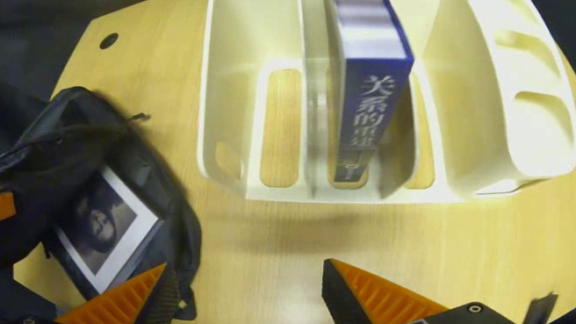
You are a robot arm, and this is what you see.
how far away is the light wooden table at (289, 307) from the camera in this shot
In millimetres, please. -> approx. 277 mm
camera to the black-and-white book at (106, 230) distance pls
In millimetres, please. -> approx. 306 mm
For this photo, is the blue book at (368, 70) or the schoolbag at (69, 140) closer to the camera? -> the blue book
